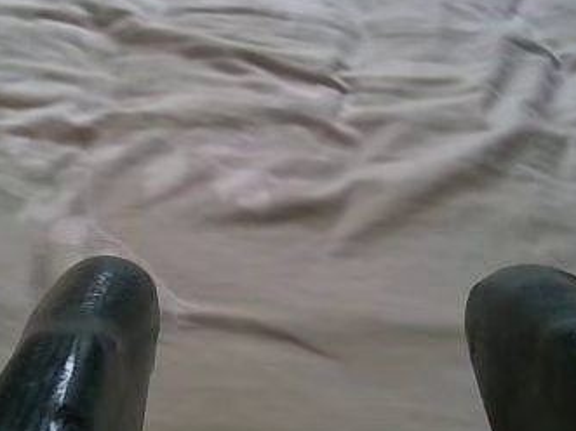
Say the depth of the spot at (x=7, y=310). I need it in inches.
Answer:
11.8 in
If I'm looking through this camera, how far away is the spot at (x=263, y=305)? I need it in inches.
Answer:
12.6 in
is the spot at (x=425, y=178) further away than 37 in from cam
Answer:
Nope
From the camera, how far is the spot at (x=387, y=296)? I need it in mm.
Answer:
335 mm
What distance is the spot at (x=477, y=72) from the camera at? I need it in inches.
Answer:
19.1 in
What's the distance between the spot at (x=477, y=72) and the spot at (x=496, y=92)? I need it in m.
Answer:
0.025 m
